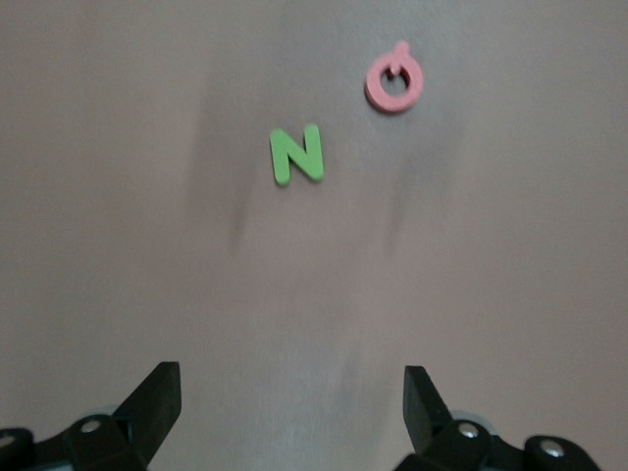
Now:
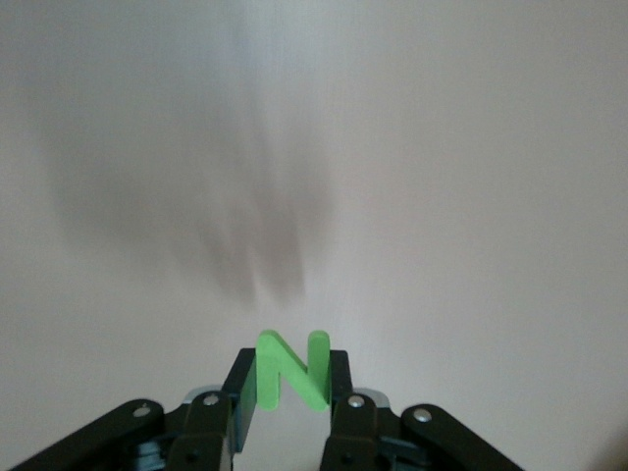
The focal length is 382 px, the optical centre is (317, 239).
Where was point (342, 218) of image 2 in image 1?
out of view
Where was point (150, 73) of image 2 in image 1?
[131, 361]
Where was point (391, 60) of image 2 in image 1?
[306, 416]
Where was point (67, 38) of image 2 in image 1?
[87, 320]
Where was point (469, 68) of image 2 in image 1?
[366, 443]
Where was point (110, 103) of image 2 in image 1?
[96, 369]
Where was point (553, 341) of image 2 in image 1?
out of view
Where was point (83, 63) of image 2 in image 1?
[90, 338]
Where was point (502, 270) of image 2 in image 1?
out of view
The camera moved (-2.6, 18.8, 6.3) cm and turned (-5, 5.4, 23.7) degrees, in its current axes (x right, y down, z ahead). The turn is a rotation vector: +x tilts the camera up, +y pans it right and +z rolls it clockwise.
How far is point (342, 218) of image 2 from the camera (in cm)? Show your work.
Match in image 1: out of view, so can't triangulate
Estimated depth ≈ 20.9 cm
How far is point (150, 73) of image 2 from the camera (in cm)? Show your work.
Match in image 1: (131, 361)
Lens distortion: small
With the camera's turn undone = (131, 361) rotated by (5, -5.4, -23.7) degrees = (152, 402)
Shift in y = 402 - 73 = 329 px
Pixels from centre = 402 - 239 = 163 px
Depth = (focal length * move down - pixels from centre * move ahead) / shift = (382 * 18.8 - 163 * 6.3) / 329 = (7181.6 - 1026.9) / 329 = 6154.7 / 329 = 18.7 cm
